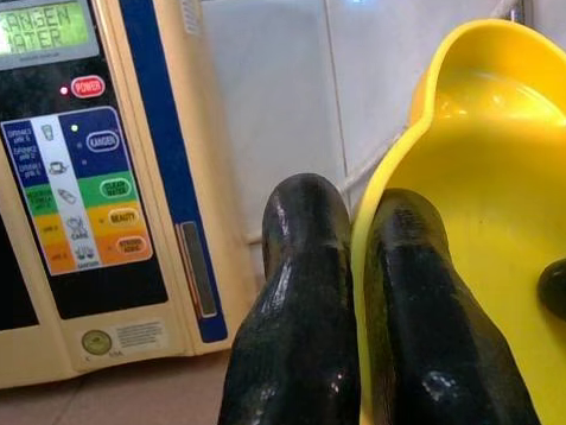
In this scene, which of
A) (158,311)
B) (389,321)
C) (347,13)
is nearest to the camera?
(389,321)

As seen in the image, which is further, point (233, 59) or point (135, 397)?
point (233, 59)

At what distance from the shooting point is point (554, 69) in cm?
12.8

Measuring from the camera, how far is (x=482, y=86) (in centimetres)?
14.0

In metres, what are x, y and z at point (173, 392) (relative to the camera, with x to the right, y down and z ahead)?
(-0.074, 0.123, 0.335)

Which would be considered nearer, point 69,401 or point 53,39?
point 53,39

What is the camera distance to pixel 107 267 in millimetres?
315

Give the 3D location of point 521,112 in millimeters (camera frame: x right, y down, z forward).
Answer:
(74, -31, 140)

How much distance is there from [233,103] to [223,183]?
14.0 centimetres

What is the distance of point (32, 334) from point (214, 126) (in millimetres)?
182

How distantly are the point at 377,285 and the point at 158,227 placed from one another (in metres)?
0.253

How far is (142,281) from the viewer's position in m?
0.318

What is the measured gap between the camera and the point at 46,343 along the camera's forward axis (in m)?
0.328

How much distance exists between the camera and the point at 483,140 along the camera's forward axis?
14.2 centimetres

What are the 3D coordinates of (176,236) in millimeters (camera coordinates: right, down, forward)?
(-68, 15, 312)

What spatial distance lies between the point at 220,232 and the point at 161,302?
0.198 feet

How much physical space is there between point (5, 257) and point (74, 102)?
0.108m

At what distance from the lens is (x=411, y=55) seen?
44.5 cm

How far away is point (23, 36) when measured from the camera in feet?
0.912

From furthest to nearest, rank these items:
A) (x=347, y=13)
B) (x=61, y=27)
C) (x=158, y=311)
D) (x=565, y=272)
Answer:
(x=347, y=13) > (x=158, y=311) > (x=61, y=27) > (x=565, y=272)

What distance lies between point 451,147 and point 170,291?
0.758 ft

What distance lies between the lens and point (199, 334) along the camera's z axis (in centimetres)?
33.1

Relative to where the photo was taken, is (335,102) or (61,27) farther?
(335,102)
